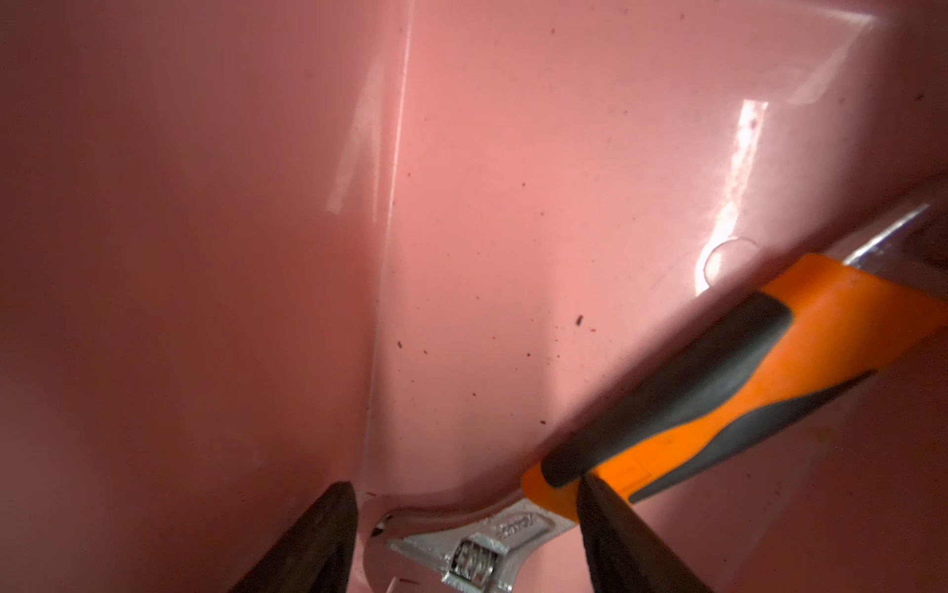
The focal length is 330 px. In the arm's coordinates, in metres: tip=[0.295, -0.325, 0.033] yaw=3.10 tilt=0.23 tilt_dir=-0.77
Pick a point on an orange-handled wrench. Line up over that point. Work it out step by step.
Orange-handled wrench: at (719, 369)
Spot straight below the gripper: (477, 454)
Error right in the image ≈ 0.058 m
Error up in the image ≈ 0.040 m
Image right, in the arm's axes = (cos(yaw), sin(yaw)) = (cos(3.10), sin(3.10)) = (-0.999, 0.042)
Image up, in the arm's axes = (-sin(yaw), cos(yaw)) = (-0.042, -0.999)
Move = error right × image right + error up × image up = 0.058 × (-0.999, 0.042) + 0.040 × (-0.042, -0.999) = (-0.060, -0.038) m
New position = tip + move = (0.295, -0.325) + (-0.060, -0.038) = (0.235, -0.363) m
Length of the move = √((-0.060)² + (-0.038)²) = 0.071 m
Already lined up (within 0.02 m)? 0.071 ≥ 0.02, so no
